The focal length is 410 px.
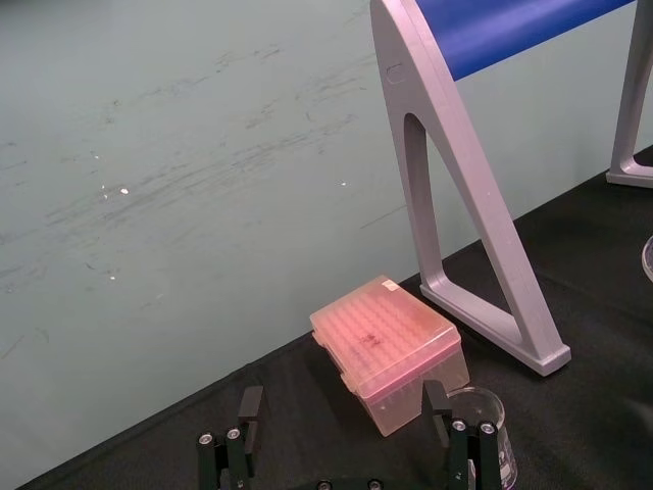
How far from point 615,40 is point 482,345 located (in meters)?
0.773

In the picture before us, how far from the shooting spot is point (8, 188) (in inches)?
22.37

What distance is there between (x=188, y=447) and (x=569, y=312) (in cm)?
33.5

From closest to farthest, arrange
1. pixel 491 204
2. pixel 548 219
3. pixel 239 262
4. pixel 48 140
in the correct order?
pixel 491 204, pixel 548 219, pixel 48 140, pixel 239 262

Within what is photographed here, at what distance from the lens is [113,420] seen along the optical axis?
71.8cm

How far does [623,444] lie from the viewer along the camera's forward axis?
20.9 cm

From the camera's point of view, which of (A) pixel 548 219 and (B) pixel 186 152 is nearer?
(A) pixel 548 219

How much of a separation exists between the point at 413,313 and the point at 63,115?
55.9 cm

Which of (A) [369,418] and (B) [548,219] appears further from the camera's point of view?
(B) [548,219]

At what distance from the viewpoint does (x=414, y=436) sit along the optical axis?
0.886 feet

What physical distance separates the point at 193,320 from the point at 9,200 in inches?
12.63

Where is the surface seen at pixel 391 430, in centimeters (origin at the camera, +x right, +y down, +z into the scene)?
(4.2, 12.7, 27.7)

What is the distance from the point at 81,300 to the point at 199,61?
1.366 ft

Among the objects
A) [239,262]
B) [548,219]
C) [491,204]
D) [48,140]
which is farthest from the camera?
[239,262]

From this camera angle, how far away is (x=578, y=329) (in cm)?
28.7

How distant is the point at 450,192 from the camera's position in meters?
0.767

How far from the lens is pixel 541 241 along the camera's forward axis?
39.7cm

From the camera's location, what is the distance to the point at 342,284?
2.495ft

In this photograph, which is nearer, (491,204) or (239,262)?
(491,204)

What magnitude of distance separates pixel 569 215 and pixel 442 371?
9.85 inches

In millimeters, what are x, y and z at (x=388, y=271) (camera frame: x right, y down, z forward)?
(111, 49, 777)

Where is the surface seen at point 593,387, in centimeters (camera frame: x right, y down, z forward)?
(16.1, 8.7, 24.5)

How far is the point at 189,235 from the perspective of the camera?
658 millimetres
